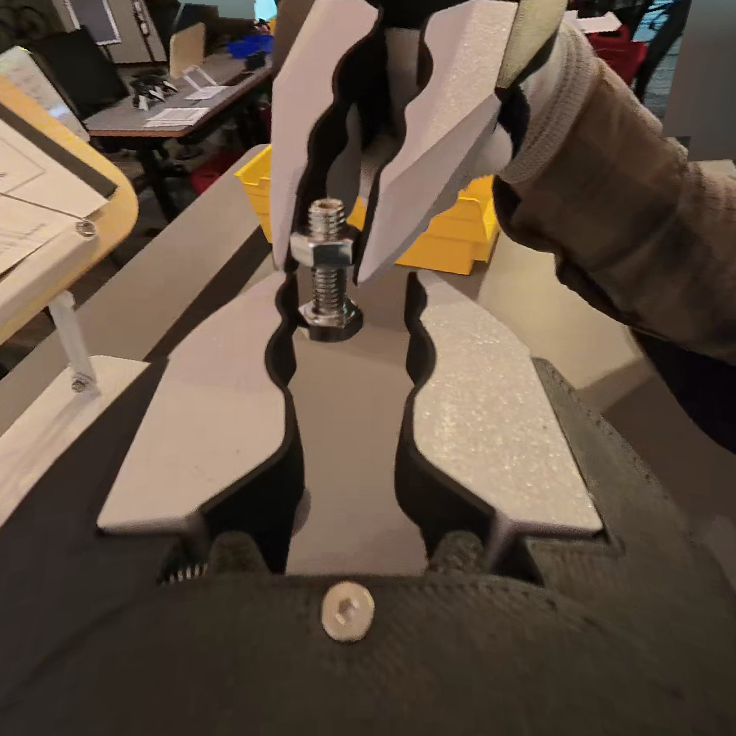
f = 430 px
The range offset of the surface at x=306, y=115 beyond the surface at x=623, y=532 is 4.8 cm.
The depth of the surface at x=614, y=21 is 149.7 cm.
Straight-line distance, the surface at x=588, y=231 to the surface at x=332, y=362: 23.8 cm.
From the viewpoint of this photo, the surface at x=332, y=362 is 41.3 cm away.
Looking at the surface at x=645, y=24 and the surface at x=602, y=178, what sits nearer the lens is the surface at x=602, y=178.
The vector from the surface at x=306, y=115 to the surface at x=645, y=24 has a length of 421.0 cm.
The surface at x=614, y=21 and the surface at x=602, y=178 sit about 190.6 cm from each other.
